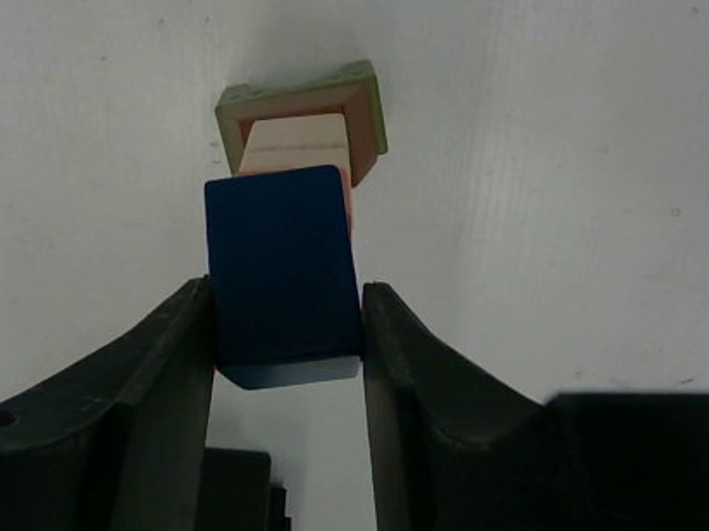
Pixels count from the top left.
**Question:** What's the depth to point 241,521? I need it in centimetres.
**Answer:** 31.3 centimetres

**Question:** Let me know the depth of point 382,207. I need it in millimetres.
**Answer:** 294 millimetres

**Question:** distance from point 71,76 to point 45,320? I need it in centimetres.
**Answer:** 12.0 centimetres

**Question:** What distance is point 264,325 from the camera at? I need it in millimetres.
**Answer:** 135 millimetres

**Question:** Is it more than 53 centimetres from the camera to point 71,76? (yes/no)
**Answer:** no

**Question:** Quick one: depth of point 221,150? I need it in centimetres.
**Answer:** 27.8 centimetres

